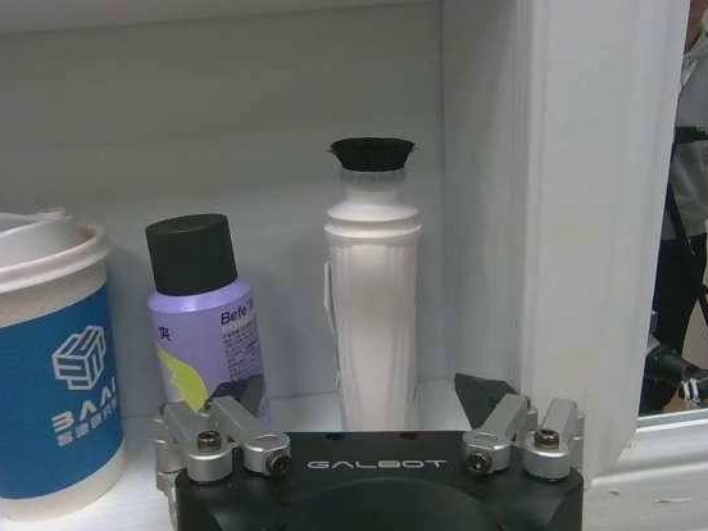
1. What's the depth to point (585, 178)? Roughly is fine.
It's roughly 165 mm from the lens.
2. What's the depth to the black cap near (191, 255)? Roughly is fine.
It's roughly 201 mm from the lens.
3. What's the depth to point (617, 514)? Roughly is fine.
It's roughly 208 mm from the lens.
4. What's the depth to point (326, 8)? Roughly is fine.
It's roughly 234 mm from the lens.
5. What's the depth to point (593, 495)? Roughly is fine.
It's roughly 202 mm from the lens.
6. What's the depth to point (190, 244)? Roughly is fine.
It's roughly 200 mm from the lens.
